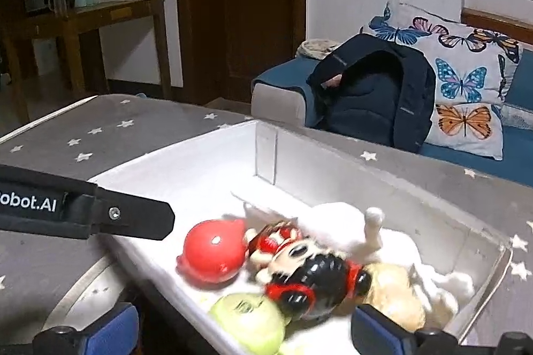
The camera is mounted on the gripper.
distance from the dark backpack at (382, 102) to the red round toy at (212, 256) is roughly 106.5 centimeters
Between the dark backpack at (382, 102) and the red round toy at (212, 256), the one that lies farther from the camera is the dark backpack.
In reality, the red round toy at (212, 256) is 4.7 centimeters wide.
